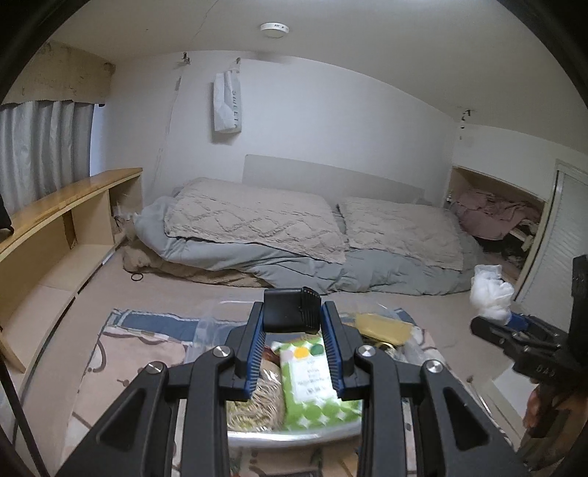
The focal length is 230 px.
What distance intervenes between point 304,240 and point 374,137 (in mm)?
795

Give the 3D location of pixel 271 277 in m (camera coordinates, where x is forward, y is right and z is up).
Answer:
(0.777, -0.070, -0.088)

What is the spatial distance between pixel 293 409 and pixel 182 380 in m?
0.28

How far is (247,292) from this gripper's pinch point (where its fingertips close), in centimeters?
66.1

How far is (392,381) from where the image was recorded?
0.195ft

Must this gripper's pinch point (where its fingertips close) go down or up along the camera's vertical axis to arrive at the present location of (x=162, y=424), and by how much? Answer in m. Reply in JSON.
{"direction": "down", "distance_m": 0.020}

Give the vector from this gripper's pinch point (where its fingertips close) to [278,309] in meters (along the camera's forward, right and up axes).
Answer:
(-0.015, -0.007, 0.004)

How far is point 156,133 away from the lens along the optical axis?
0.88 metres

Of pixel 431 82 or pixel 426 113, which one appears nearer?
pixel 431 82

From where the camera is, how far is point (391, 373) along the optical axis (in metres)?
0.06

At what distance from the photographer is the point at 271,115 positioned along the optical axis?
0.96m

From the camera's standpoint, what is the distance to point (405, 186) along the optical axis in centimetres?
127.0

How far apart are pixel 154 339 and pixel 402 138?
1510 mm

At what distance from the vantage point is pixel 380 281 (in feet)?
2.82

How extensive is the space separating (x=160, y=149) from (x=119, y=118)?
33.7 cm

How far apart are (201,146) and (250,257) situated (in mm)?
659

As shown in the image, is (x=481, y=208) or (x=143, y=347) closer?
(x=143, y=347)

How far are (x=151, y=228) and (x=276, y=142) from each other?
2.377 feet

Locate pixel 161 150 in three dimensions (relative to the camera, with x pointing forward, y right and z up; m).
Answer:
(0.927, -0.660, 0.512)

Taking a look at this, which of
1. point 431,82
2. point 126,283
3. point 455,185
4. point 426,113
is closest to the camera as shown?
point 126,283

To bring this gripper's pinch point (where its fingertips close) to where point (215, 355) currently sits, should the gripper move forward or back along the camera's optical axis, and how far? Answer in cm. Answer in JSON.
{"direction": "back", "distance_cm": 5.5}

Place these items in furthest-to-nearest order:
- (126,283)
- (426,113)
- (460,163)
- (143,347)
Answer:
(460,163)
(426,113)
(126,283)
(143,347)

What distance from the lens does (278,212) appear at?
0.85 meters

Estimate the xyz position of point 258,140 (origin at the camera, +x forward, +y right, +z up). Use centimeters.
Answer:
(101.6, -16.4, 55.2)

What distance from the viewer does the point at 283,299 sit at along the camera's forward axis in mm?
118

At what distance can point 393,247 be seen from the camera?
3.005 feet

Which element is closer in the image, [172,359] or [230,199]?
[172,359]
